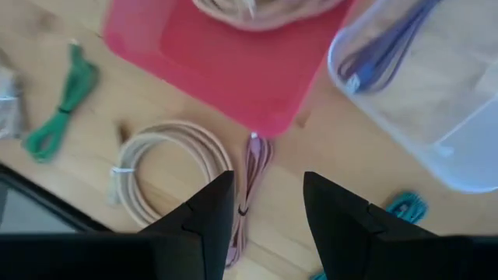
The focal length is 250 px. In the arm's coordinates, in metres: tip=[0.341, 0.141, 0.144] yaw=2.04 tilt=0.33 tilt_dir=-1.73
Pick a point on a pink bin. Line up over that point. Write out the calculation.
Pink bin: pixel (246, 71)
Going straight down, the gripper lands at: (299, 131)
Error right in the picture ≈ -0.056 m
Error up in the picture ≈ 0.061 m
Picture right, in the arm's axes = (cos(yaw), sin(yaw)) = (cos(2.04), sin(2.04)) = (-0.452, 0.892)
Picture up, in the arm's axes = (-sin(yaw), cos(yaw)) = (-0.892, -0.452)
Move = error right · picture right + error up · picture up = -0.056 · (-0.452, 0.892) + 0.061 · (-0.892, -0.452) = (-0.029, -0.078) m
Goal = tip + move = (0.341, 0.141) + (-0.029, -0.078) = (0.312, 0.063) m
Length of the move = √((-0.029)² + (-0.078)²) = 0.083 m
Lined up already (within 0.02 m)? 0.083 ≥ 0.02, so no
